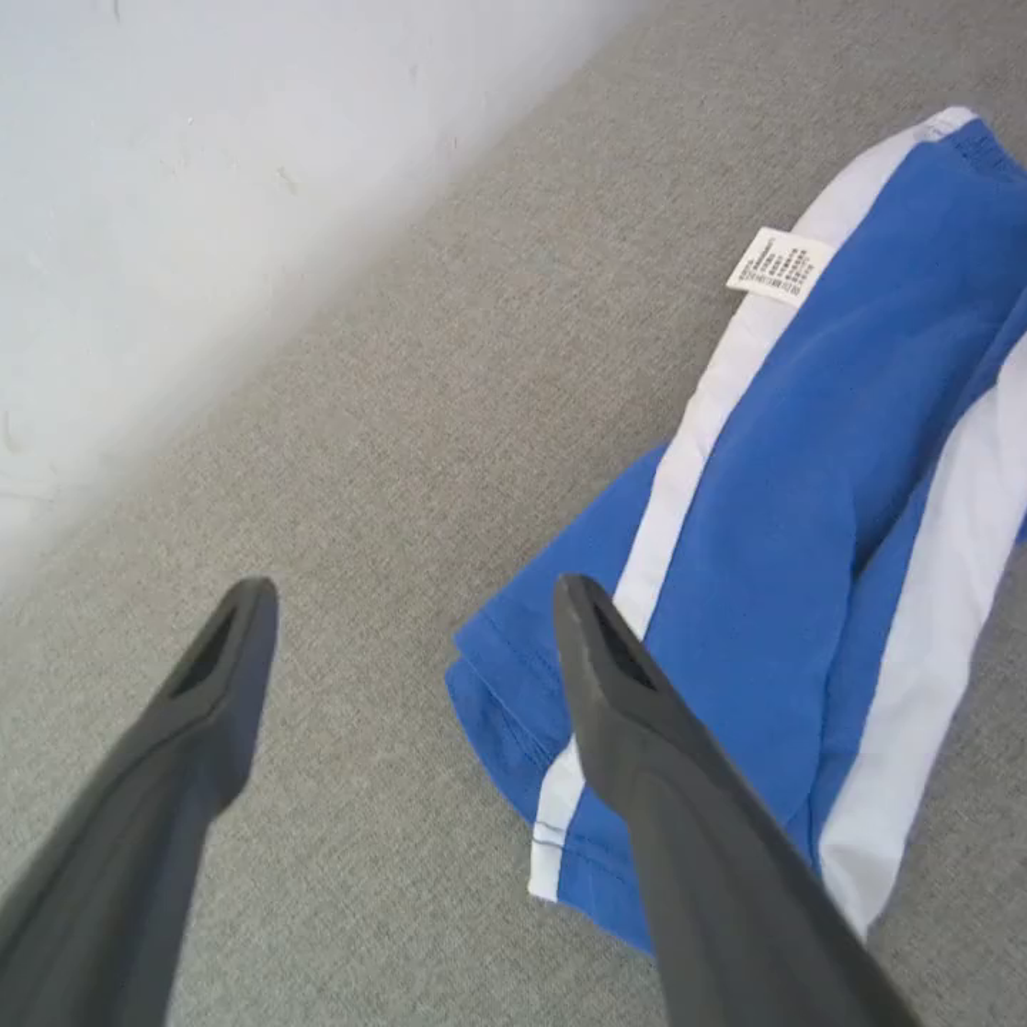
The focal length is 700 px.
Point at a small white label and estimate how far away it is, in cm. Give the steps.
Location: (783, 261)
Opposite edges: (743, 255), (817, 277)
Apparent size = √((817 − 743)² + (277 − 255)²) = 77 px
Actual size ≈ 2.7 cm
Distance from the camera = focal length × actual size ÷ apparent size = 700 × 2.7 ÷ 77 = 24.5 cm
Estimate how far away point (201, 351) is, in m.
0.467
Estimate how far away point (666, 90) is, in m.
0.350
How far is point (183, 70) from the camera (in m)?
0.349
